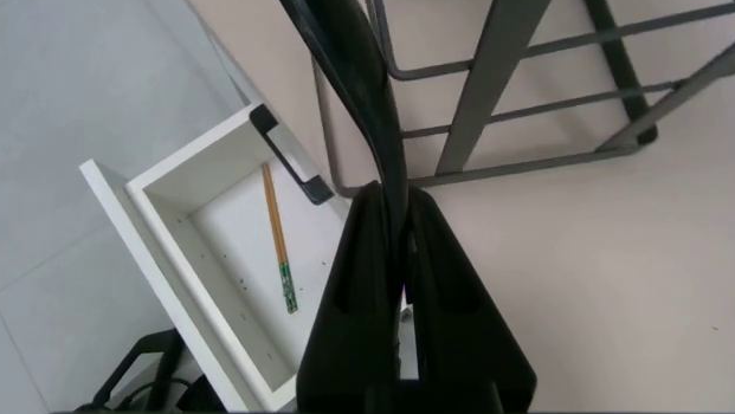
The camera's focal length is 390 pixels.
depth margin the point at column 28, row 361 over the point at column 418, row 33: 725mm
camera proximity the point at column 549, row 245 vs the chopstick at column 278, row 238: The point at column 549, row 245
deeper object, the point at column 12, row 292 vs the point at column 645, row 354: The point at column 12, row 292
the point at column 670, row 144 depth value: 195mm
the point at column 579, row 328 z-depth: 169mm
